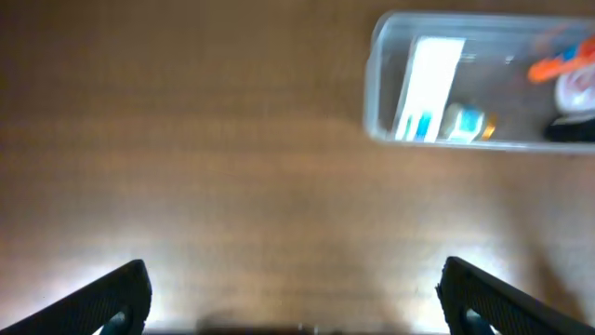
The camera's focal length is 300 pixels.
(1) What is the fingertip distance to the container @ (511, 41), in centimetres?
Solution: It's 39.9cm.
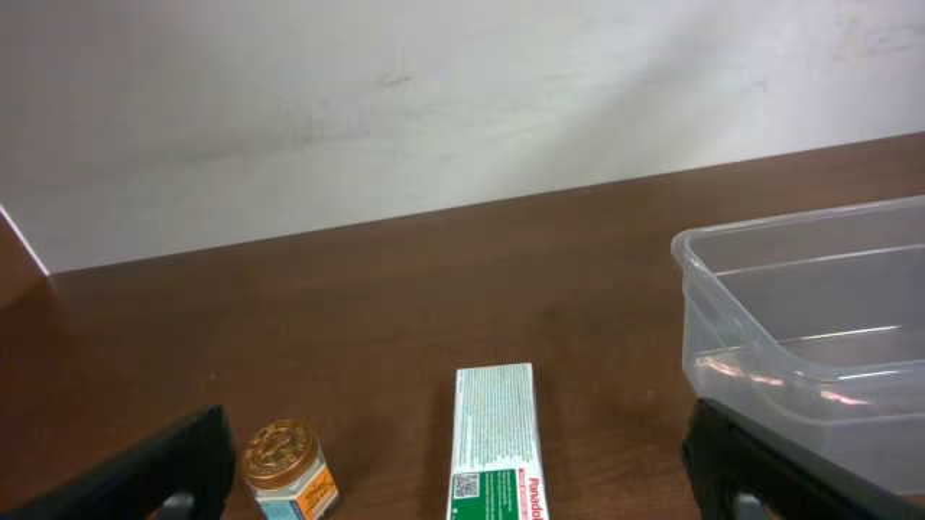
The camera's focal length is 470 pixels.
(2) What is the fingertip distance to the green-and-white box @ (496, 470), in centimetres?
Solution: It's 17.0cm.
